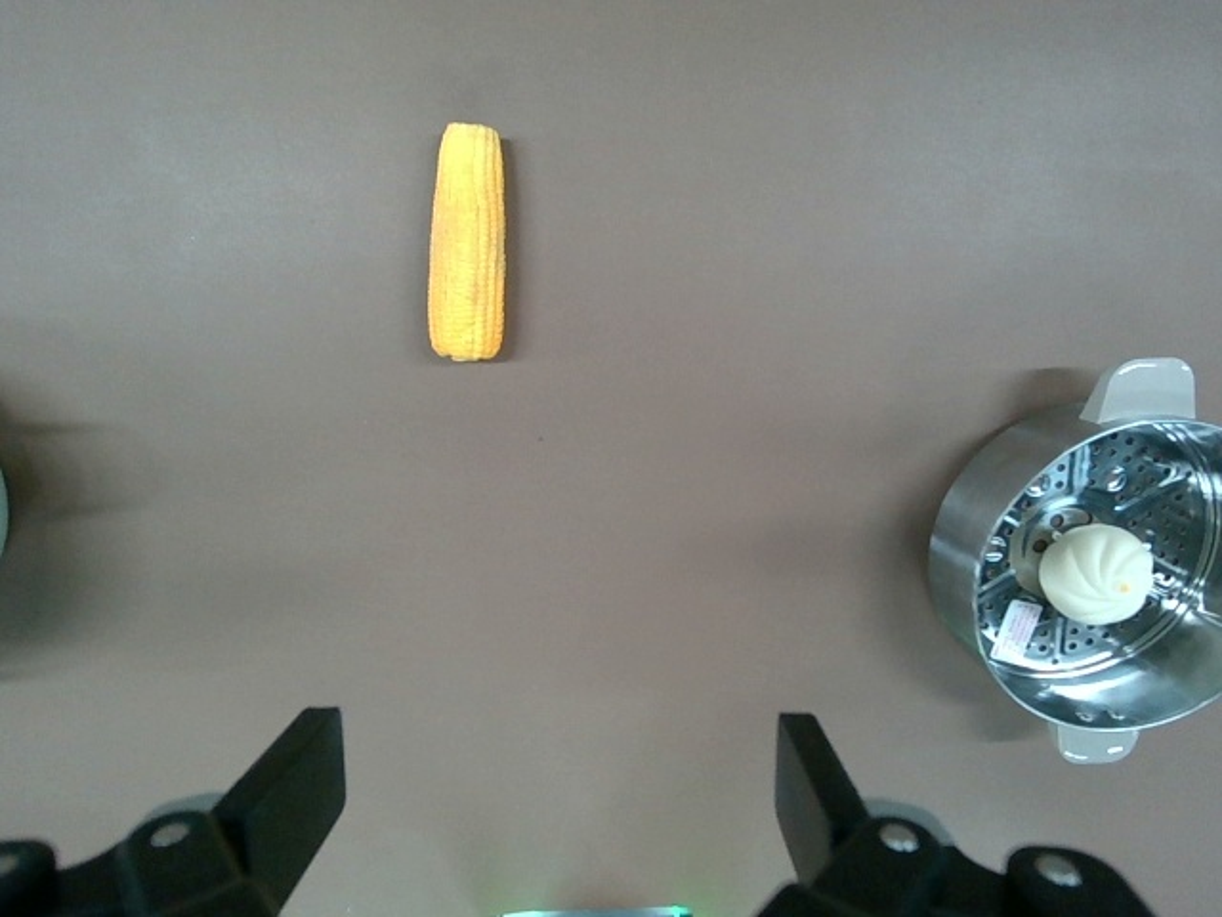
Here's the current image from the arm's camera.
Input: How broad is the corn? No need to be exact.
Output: Approximately 5 cm
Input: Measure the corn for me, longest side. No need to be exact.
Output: Approximately 15 cm
